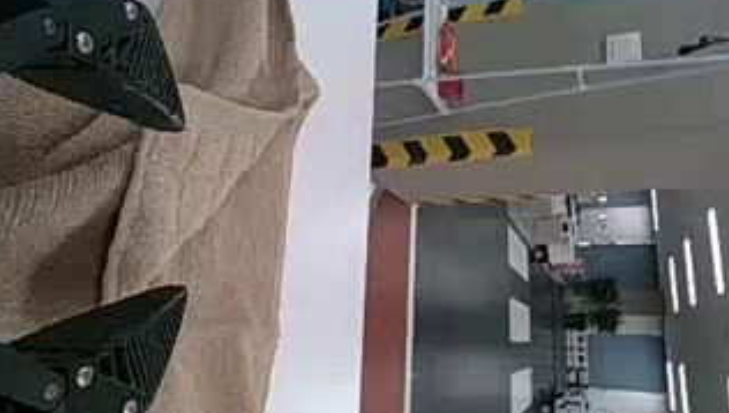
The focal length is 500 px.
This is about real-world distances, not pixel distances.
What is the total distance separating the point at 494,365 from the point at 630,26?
414.9 cm

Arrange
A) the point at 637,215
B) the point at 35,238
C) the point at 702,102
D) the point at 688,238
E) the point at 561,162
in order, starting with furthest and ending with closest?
1. the point at 637,215
2. the point at 688,238
3. the point at 561,162
4. the point at 702,102
5. the point at 35,238

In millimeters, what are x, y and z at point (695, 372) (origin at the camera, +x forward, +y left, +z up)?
(9102, -6072, -3048)

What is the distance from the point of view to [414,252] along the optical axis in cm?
319.5

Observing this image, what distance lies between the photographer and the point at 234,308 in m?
0.305

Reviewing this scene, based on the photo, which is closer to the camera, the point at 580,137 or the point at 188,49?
the point at 188,49

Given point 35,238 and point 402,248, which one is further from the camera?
point 402,248

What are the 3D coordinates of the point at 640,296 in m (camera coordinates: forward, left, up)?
(12.624, -6.992, -2.283)

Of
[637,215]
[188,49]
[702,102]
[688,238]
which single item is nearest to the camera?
[188,49]

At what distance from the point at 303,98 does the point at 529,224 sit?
25.533 ft

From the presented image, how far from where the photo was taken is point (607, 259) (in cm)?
1300.1

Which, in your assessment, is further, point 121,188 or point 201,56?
point 201,56

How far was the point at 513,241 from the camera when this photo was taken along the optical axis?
688.8cm

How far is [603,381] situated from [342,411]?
14169 millimetres

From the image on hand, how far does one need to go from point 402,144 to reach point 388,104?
20.1 cm

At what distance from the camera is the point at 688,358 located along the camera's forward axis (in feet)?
31.312

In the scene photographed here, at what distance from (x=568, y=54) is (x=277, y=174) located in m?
1.978

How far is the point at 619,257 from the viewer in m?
12.912

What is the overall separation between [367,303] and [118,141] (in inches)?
92.90

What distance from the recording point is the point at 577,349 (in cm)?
1286.8

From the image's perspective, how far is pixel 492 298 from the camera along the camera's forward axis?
5369mm

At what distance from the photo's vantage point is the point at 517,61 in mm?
2104

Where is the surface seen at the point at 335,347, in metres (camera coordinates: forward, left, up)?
(0.437, 0.025, -0.123)
